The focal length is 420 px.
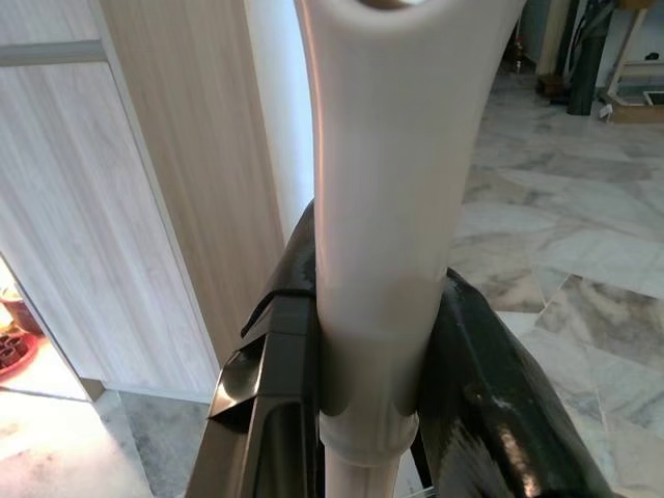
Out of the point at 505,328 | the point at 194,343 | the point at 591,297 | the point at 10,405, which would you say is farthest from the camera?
the point at 591,297

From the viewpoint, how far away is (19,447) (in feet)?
3.075

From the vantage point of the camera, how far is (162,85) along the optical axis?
609mm

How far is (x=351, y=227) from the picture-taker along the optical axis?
0.059 m

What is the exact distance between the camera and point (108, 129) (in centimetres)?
58.0

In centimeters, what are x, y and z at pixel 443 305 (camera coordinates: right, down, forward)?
(1.7, 0.9, 6.9)

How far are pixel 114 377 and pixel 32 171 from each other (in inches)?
19.39

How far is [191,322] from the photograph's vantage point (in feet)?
2.559

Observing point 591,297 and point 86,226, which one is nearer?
point 86,226

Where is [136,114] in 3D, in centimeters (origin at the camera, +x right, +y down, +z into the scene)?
(-27.0, -17.9, 55.9)

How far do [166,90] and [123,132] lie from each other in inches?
3.73

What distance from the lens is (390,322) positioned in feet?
0.213

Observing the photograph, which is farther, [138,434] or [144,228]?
[138,434]

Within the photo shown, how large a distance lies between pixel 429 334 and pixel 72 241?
82.0cm

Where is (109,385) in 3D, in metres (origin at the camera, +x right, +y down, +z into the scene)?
(-0.553, 0.331, 1.008)

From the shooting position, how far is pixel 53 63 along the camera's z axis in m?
0.539

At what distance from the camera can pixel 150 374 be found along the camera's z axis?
89.8 centimetres

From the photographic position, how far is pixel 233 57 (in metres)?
0.828

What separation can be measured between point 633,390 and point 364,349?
1154 mm

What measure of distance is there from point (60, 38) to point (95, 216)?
0.893 ft

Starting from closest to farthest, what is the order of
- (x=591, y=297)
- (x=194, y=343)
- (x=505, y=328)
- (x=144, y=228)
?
(x=505, y=328) → (x=144, y=228) → (x=194, y=343) → (x=591, y=297)

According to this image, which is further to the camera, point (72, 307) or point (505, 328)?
point (72, 307)

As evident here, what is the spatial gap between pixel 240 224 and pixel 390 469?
826 mm
